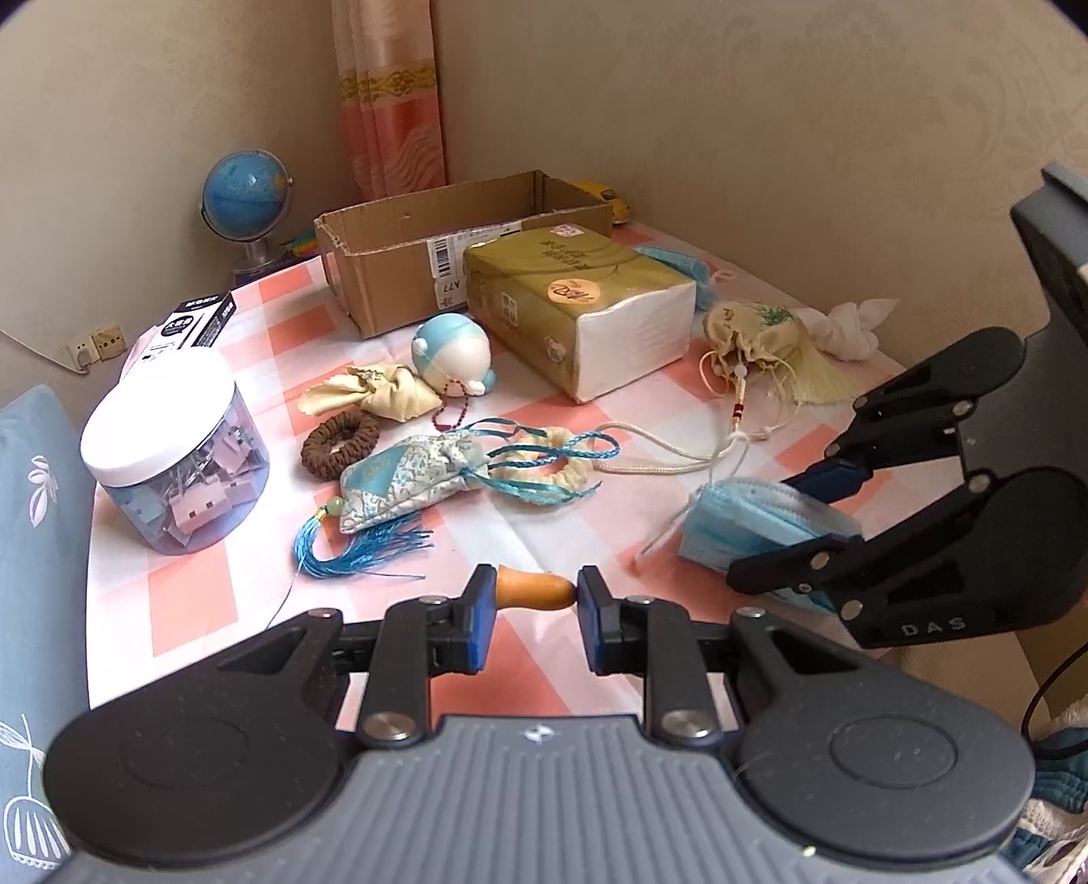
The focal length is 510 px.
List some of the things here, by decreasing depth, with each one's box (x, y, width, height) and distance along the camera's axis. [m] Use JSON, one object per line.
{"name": "blue globe", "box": [201, 150, 90, 92], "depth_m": 0.838}
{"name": "cardboard box", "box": [136, 292, 100, 72], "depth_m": 0.374}
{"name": "cardboard box", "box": [315, 171, 296, 166], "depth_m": 0.323}
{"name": "brown hair tie", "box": [301, 408, 79, 73], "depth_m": 0.280}
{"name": "blue and white ball", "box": [411, 313, 84, 84], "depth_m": 0.278}
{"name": "cardboard box", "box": [465, 224, 231, 179], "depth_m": 0.259}
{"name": "cream scrunchie", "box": [490, 426, 103, 66], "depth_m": 0.242}
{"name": "plastic jar with white lid", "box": [81, 347, 188, 208], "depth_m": 0.190}

